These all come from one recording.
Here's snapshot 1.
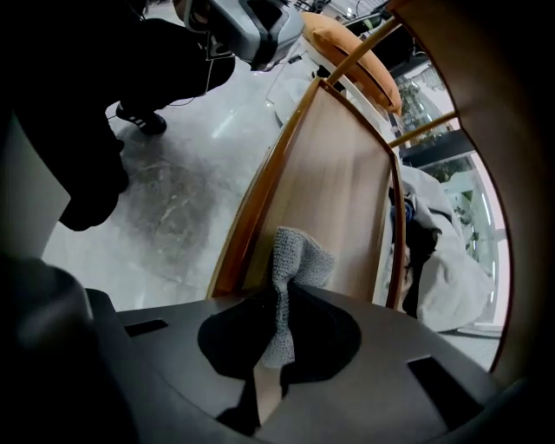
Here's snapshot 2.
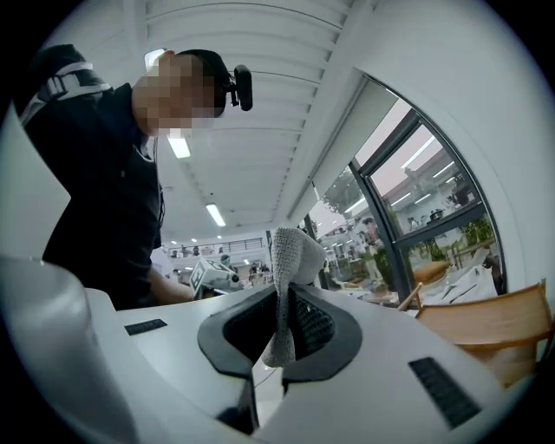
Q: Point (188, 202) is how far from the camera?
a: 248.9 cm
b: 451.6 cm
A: a
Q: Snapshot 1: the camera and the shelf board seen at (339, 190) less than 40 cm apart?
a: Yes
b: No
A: a
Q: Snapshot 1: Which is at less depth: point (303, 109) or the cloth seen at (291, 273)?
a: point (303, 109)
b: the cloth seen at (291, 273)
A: b
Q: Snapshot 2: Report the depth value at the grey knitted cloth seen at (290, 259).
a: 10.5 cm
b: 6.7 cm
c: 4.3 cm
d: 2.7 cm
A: a
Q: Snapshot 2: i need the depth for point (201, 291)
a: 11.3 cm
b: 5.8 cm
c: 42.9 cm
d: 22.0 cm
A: d
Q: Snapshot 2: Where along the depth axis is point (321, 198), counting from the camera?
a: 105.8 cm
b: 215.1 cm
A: b
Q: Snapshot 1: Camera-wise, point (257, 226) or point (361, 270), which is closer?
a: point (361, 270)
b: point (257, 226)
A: b
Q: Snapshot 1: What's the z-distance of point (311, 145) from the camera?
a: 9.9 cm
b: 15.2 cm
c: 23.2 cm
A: b
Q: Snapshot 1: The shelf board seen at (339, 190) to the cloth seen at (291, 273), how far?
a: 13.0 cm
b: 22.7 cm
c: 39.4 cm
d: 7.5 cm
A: a
